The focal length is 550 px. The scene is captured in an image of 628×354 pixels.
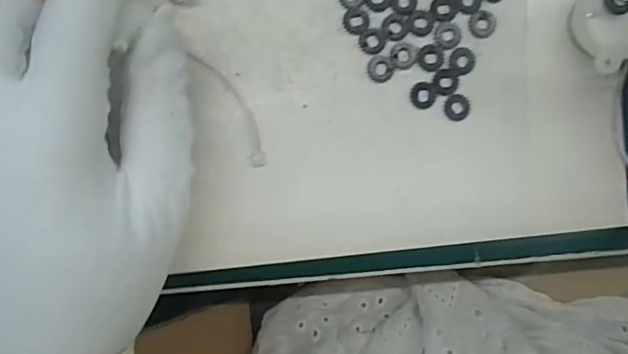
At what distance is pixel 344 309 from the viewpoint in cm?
38.3

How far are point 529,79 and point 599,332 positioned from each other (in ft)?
0.66

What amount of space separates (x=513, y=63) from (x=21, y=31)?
0.587ft

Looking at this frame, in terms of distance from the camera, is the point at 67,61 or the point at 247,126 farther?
the point at 247,126

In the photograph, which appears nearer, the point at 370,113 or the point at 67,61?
the point at 67,61

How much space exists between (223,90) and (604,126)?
155mm

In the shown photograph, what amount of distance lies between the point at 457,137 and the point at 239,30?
0.318 ft

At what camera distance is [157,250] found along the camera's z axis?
7.46 inches

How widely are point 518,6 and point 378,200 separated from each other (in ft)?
0.31

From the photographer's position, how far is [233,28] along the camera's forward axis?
219 millimetres

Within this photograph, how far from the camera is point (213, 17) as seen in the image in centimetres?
21.9

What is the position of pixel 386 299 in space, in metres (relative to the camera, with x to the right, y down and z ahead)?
(0.050, 0.085, 0.383)

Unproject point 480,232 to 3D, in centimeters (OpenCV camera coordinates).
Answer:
(6.8, 2.3, 22.7)

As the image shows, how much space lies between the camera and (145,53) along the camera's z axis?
0.609 ft

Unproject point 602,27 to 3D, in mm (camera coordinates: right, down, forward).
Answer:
(103, -53, 198)

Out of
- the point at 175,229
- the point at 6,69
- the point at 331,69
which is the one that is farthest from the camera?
the point at 331,69

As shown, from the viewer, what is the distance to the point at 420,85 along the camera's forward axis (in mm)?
220

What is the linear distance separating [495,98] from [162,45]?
0.13 metres

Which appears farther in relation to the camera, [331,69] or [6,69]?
[331,69]

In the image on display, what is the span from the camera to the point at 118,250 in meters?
0.18

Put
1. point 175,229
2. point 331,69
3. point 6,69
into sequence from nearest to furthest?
point 6,69 → point 175,229 → point 331,69

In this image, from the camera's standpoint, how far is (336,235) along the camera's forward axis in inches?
8.84

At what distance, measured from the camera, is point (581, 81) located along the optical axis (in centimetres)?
22.4
